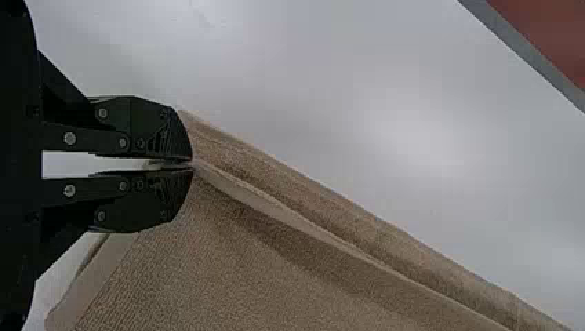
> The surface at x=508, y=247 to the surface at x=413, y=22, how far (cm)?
28.0
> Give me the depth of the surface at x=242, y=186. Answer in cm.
23.6
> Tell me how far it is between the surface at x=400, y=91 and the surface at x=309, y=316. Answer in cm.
23.9
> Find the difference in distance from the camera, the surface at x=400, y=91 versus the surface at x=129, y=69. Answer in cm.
9.4
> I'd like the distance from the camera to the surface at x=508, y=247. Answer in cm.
33.7
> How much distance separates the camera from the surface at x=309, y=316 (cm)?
24.7
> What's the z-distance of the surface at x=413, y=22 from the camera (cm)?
34.4
